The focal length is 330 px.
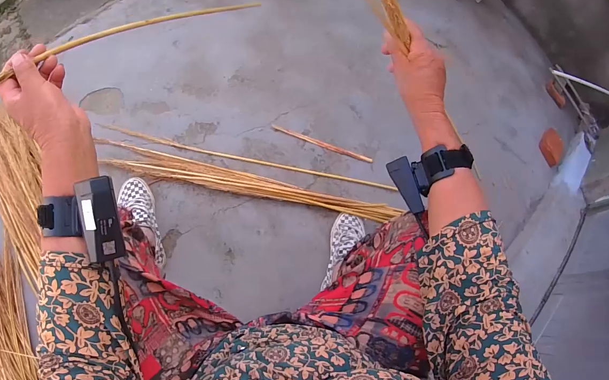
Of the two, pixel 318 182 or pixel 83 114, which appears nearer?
pixel 83 114

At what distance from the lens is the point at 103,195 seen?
8.53 inches

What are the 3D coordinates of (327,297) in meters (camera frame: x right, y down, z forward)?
(0.038, 0.158, 0.475)

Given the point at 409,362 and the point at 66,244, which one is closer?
the point at 66,244

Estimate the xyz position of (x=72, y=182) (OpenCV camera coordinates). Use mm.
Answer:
(-193, -12, 228)

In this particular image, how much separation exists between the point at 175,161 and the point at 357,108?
1.798 feet

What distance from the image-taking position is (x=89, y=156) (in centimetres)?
25.2

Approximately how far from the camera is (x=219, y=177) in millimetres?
774

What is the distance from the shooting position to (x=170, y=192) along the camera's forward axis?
76.1 centimetres

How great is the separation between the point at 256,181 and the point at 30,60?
605 millimetres

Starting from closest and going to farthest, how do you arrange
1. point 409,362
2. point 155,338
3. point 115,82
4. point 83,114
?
point 83,114 < point 155,338 < point 409,362 < point 115,82

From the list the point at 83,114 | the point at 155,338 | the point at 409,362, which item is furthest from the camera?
the point at 409,362

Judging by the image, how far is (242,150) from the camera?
0.83 metres

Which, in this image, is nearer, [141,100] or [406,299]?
[406,299]

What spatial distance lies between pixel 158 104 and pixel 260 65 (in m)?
0.32

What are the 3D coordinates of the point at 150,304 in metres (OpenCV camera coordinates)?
(-0.173, 0.130, 0.329)

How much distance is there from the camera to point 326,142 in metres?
0.90

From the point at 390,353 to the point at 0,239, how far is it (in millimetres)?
941

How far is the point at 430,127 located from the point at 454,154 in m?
0.04

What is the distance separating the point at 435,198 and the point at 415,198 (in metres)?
0.03

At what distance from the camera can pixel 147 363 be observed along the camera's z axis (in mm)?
294

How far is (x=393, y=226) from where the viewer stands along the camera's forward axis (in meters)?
0.46

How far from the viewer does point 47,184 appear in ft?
0.71
